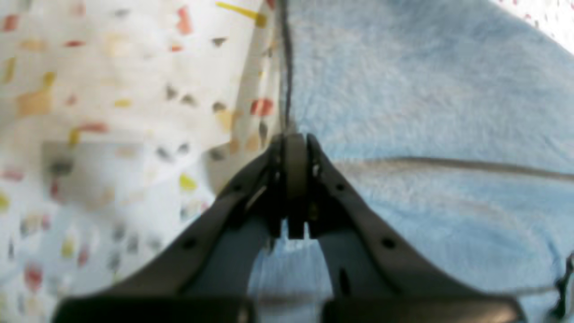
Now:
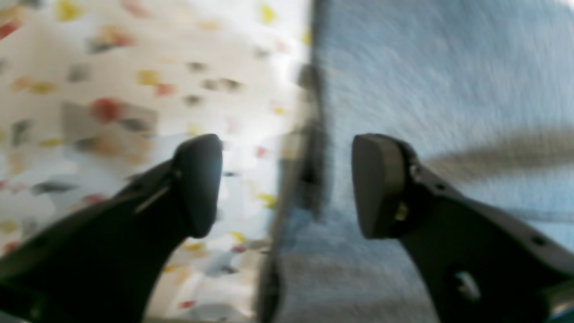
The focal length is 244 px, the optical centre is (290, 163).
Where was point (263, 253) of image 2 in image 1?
out of view
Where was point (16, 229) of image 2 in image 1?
out of view
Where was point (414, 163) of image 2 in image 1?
on the gripper
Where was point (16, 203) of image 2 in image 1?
out of view
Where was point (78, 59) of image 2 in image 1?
out of view
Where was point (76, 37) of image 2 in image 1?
out of view
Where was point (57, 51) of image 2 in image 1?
out of view
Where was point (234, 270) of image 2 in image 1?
out of view
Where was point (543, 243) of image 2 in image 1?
on the gripper
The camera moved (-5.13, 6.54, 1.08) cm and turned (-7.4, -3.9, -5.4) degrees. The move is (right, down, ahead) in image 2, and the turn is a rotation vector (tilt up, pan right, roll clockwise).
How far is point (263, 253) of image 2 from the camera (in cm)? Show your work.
In image 1: out of view, so can't triangulate
Estimated depth ≈ 18.4 cm
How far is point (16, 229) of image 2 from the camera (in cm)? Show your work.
In image 1: out of view, so can't triangulate
Estimated depth ≈ 14.5 cm
